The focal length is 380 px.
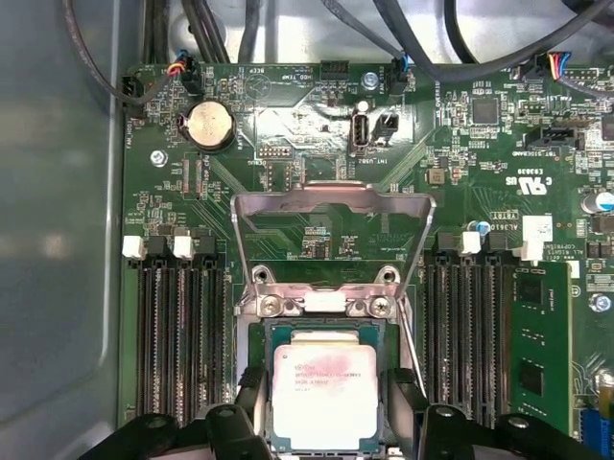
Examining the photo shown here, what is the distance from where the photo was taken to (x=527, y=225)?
167 millimetres

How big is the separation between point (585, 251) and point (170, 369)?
0.621ft

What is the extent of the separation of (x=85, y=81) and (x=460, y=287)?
0.568ft

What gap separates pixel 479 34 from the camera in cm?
18.5

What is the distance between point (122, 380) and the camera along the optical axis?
164 mm

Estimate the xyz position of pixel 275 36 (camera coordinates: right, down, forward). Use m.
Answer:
(-0.014, -0.098, 0.188)

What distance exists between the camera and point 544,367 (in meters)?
0.140

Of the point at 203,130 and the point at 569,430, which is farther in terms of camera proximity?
the point at 203,130

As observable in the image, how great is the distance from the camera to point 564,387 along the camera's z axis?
0.433 feet

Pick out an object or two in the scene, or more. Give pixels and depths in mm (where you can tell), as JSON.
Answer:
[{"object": "case wall", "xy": [58, 240], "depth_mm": 130}, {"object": "cpu cover", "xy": [331, 195]}, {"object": "green card", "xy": [537, 349], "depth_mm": 144}, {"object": "coin battery", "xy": [209, 125], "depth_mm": 165}]

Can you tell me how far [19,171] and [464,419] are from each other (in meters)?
0.148

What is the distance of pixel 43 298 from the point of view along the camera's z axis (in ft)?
0.405

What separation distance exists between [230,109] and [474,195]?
115 mm

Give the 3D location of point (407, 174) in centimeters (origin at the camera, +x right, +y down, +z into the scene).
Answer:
(4.5, -2.6, 16.9)

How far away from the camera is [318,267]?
0.548 ft

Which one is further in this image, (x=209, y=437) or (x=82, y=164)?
(x=82, y=164)

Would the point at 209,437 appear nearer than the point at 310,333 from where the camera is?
Yes

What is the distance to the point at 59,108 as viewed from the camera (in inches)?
5.12
